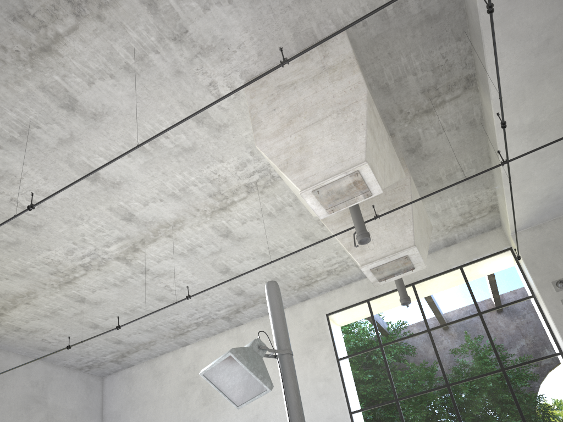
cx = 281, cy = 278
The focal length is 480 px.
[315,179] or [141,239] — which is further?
[141,239]

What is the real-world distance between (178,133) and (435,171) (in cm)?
615

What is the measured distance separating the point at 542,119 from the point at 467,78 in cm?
175

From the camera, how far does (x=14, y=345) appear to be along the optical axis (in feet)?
51.7

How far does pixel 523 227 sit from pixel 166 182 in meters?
9.52

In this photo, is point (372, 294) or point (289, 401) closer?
point (289, 401)

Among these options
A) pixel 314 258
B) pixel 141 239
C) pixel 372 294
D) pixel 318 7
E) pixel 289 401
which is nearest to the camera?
pixel 289 401

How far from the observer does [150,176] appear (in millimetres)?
10178

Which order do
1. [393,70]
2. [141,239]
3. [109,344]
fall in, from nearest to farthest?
1. [393,70]
2. [141,239]
3. [109,344]

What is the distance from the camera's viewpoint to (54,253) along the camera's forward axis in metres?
11.9

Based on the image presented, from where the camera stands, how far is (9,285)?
1275 cm

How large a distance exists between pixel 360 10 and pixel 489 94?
9.62 ft

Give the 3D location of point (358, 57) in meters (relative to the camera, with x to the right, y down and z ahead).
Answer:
(1.36, -3.89, 8.52)

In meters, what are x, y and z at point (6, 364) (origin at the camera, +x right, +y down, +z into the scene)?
(-8.98, 2.81, 15.76)

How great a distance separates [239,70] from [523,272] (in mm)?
9825

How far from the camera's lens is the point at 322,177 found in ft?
22.8

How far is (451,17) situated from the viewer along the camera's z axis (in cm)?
814

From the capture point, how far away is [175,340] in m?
17.5

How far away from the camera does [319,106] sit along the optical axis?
7.51m

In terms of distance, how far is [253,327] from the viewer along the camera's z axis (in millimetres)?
17071

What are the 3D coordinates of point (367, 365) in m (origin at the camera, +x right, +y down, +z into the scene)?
(5.54, 5.60, 31.08)

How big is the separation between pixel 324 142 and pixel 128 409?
14.5 metres

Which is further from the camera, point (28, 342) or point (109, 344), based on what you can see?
point (109, 344)
